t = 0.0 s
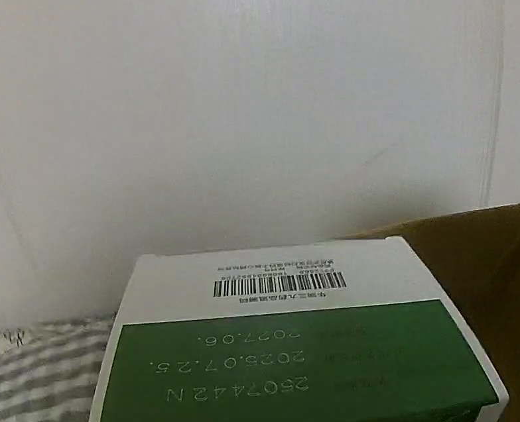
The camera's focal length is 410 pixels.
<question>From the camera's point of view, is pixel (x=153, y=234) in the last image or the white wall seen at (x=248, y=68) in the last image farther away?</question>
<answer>Pixel (x=153, y=234) in the last image.</answer>
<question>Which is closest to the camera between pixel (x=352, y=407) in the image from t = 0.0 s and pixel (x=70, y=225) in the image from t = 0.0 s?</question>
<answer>Pixel (x=352, y=407) in the image from t = 0.0 s.</answer>
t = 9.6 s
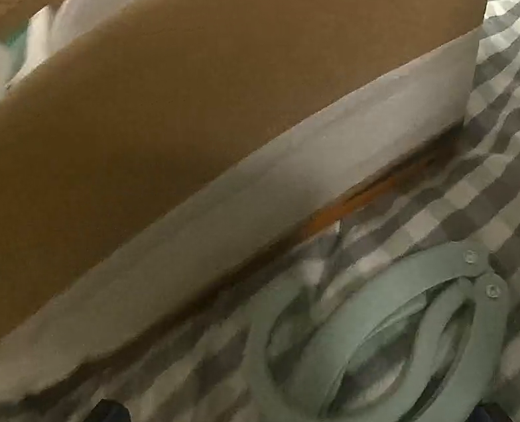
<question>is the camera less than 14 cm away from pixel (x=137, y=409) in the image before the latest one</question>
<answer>Yes.</answer>
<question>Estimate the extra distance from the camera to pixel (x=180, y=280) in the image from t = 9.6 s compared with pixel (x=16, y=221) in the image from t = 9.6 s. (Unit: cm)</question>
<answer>4.4 cm.</answer>
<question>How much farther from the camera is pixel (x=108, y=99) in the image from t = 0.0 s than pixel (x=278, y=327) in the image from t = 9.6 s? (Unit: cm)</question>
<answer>13.3 cm.</answer>
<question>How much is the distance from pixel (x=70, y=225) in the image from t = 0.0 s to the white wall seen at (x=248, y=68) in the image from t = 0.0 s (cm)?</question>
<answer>17.5 cm.</answer>
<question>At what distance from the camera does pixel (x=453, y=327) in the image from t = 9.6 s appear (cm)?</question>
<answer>10.1 cm.</answer>
